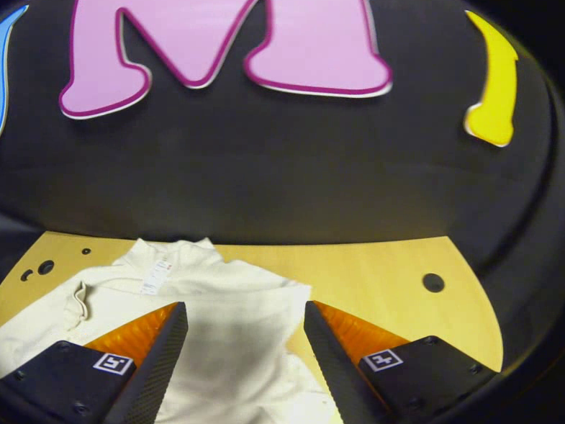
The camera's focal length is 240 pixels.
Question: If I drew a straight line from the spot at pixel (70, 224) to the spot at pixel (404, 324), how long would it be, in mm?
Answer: Just about 703 millimeters.

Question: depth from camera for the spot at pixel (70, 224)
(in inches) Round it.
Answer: Depth: 14 inches.

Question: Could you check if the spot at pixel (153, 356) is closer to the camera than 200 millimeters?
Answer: yes

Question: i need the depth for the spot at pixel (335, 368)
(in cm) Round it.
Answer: It's 8 centimeters away.

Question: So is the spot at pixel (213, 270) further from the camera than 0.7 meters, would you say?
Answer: no

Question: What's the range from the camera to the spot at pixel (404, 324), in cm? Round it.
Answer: It's roughly 30 centimeters from the lens.

